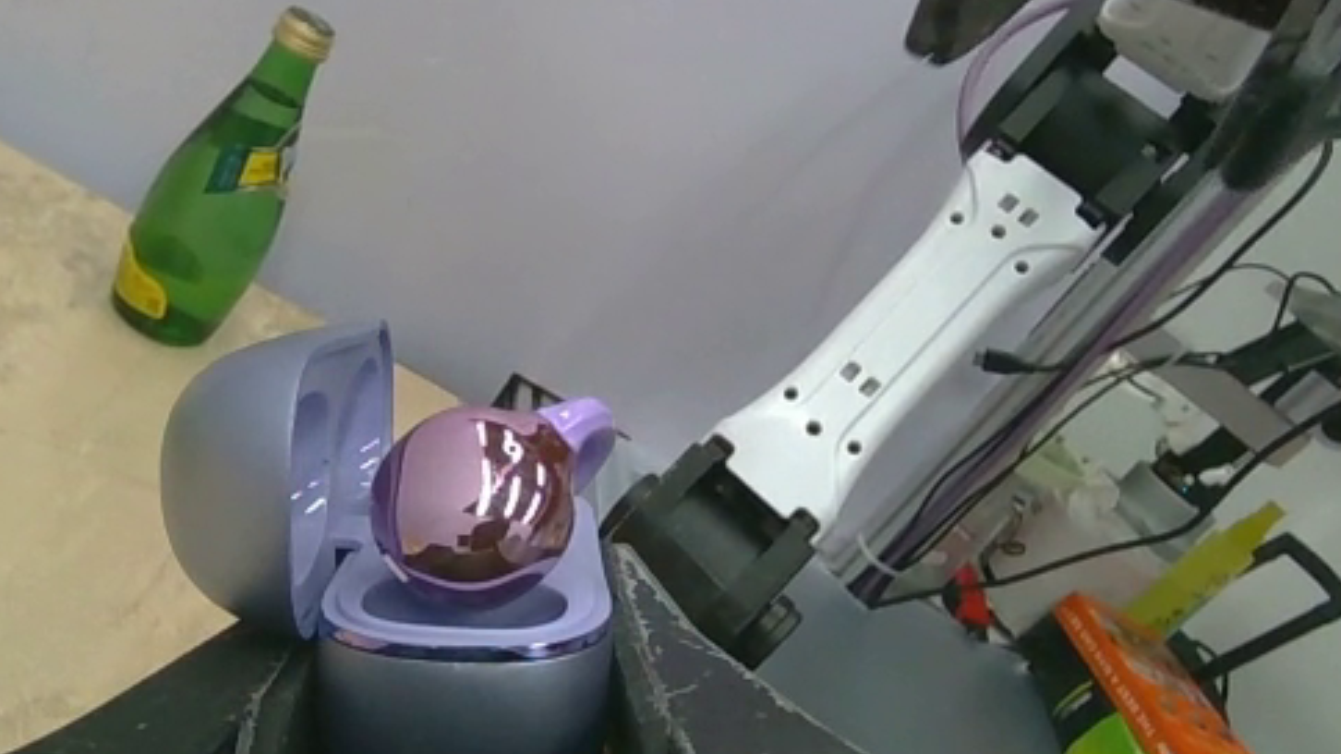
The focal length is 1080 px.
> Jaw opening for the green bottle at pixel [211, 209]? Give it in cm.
5.6 centimetres
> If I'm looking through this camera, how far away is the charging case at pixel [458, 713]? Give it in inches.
3.6 inches
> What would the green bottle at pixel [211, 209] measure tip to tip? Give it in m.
0.188 metres
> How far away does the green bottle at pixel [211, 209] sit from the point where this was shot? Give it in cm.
53.9 centimetres
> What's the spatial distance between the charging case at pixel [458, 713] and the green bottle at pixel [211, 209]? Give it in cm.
48.9 centimetres
